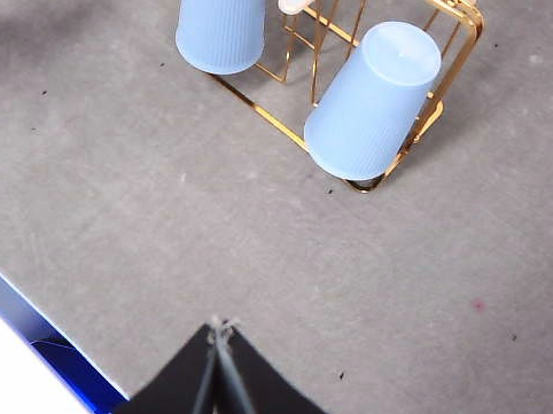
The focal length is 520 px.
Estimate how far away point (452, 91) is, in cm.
50.8
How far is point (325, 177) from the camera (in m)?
0.482
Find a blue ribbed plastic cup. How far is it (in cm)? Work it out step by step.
Position in the image: (357, 129)
Endpoints: (329, 171), (422, 31)
Span in the image = √((422 − 329)² + (171 − 31)²) = 168 px
Actual span ≈ 12.4 cm
Depth = focal length × actual span ÷ span in the image = 520 × 12.4 ÷ 168 = 38.4 cm
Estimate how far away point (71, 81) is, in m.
0.518
